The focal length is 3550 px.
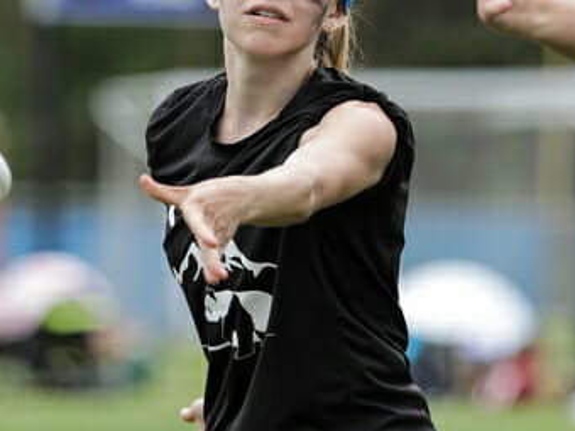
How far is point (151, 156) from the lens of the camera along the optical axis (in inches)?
321

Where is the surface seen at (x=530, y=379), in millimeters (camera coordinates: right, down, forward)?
(2485, 1680, 36301)

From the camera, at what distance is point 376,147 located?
711cm

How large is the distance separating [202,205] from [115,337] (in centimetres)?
3500

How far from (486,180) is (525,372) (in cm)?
2533

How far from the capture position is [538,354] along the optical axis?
38295mm

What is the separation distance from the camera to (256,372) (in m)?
7.44

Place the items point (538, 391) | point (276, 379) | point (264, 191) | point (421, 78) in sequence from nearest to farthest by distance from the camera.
point (264, 191), point (276, 379), point (538, 391), point (421, 78)

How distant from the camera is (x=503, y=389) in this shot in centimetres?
3615

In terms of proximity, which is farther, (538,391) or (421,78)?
(421,78)

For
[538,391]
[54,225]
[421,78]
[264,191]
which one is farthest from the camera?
[421,78]

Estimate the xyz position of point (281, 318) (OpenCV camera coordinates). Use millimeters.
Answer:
(-12, 214, 7364)

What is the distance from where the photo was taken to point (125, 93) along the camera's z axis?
58.1 m

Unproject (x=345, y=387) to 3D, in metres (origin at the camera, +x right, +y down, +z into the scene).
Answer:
(0.12, 0.36, 7.41)

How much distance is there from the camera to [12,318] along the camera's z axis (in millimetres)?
44058

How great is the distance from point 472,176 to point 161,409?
92.8 feet

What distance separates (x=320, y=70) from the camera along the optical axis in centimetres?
774

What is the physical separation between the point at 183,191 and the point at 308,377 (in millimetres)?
1308

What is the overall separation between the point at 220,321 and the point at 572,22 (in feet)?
6.14

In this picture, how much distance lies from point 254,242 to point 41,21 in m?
36.1

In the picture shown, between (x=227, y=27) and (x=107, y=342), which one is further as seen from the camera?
(x=107, y=342)

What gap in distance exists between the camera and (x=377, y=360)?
7514 mm
